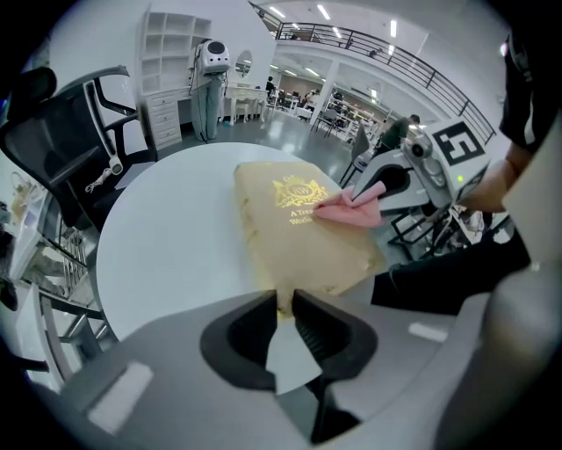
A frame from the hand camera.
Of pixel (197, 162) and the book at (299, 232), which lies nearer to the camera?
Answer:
The book at (299, 232) is closest.
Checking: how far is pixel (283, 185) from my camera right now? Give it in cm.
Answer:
Roughly 19.1 centimeters from the viewpoint.
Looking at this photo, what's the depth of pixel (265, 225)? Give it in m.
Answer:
Approximately 0.150 meters.
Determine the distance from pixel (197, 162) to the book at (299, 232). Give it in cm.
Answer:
roughly 27.4 centimeters
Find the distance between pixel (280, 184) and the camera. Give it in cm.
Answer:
Roughly 19.2 centimeters from the viewpoint.
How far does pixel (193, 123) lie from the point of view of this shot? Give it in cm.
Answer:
Somewhere near 144.9 centimeters.
